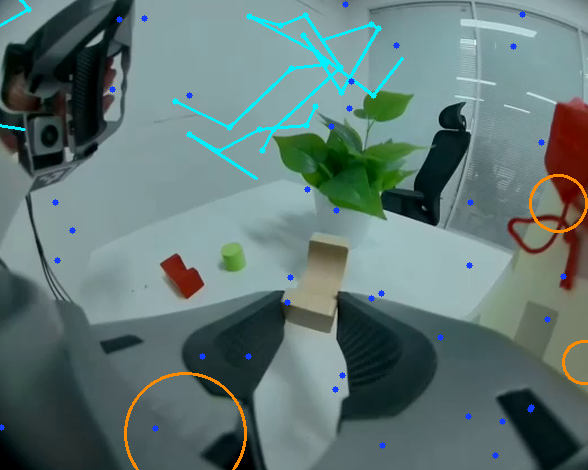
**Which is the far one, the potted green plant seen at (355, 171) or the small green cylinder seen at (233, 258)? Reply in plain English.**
Depth comparison of the potted green plant seen at (355, 171) and the small green cylinder seen at (233, 258): the farther is the small green cylinder.

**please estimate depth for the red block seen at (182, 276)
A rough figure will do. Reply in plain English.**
From the viewpoint of this photo, the red block seen at (182, 276) is 192 mm away.

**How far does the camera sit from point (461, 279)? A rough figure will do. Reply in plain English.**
Point (461, 279) lies at roughly 178 mm from the camera.

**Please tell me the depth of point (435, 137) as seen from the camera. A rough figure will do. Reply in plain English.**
From the viewpoint of this photo, point (435, 137) is 890 mm away.

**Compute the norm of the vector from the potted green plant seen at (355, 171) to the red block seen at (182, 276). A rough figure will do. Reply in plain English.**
Measured point to point, the potted green plant seen at (355, 171) and the red block seen at (182, 276) are 235 mm apart.

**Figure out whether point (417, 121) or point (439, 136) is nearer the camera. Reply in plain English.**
In the depth comparison of point (439, 136) and point (417, 121), the closer one is point (439, 136).

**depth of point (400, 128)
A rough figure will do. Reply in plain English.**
From the lens, point (400, 128) is about 1314 mm away.

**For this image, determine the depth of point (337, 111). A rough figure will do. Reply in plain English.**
The distance between the lens and point (337, 111) is 1480 mm.

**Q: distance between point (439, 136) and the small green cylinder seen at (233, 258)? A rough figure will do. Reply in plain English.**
Straight-line distance, point (439, 136) to the small green cylinder seen at (233, 258): 1495 mm.

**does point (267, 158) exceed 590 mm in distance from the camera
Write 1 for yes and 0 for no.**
1

